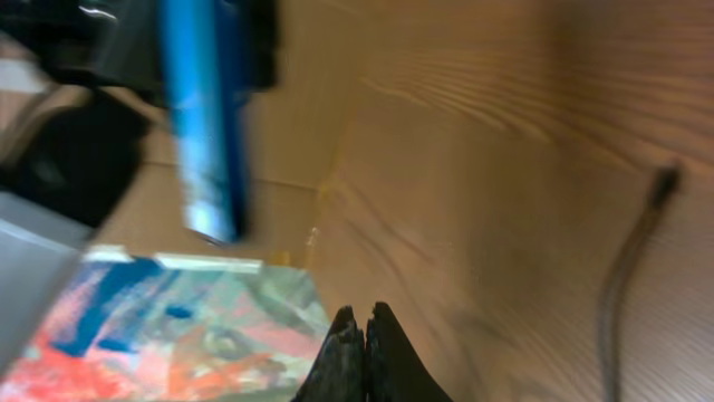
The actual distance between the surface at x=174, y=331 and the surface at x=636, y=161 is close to 0.948 meters.
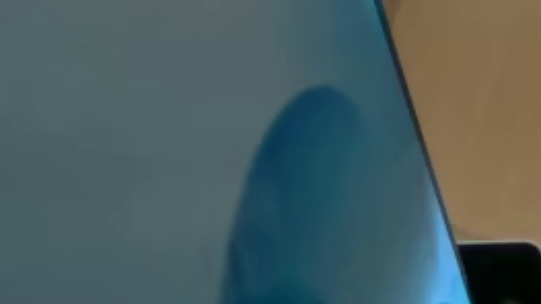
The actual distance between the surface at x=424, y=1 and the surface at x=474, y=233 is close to 0.347 meters.
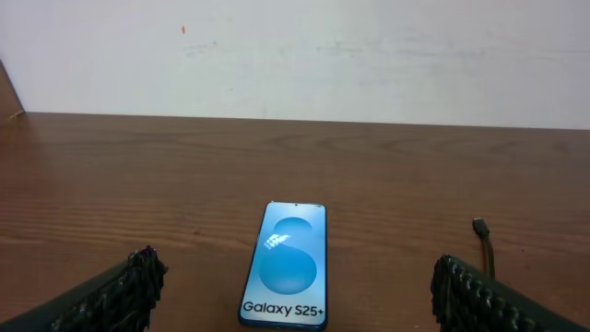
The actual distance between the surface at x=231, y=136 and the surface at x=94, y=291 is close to 0.481 meters.
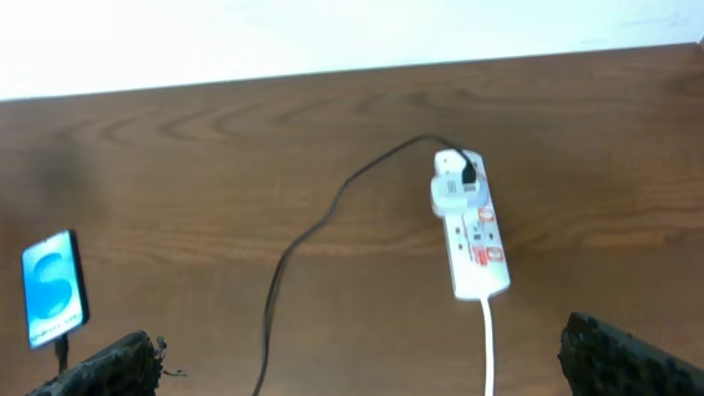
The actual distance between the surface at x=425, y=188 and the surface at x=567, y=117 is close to 0.249 meters.
